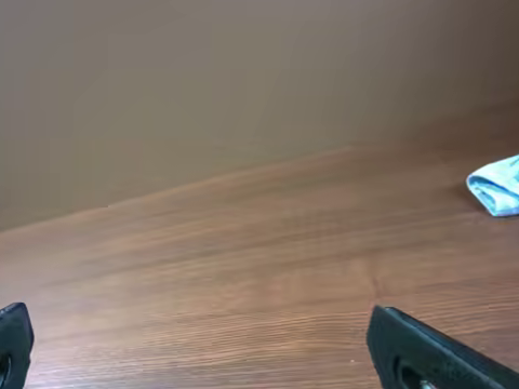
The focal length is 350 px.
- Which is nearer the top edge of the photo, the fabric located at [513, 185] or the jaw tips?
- The fabric located at [513, 185]
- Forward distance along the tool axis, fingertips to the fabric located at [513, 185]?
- About 0.235 metres
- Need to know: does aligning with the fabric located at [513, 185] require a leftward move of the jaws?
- No
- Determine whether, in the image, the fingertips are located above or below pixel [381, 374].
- Above
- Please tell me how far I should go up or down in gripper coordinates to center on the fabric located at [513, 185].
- Down: 0.059 metres
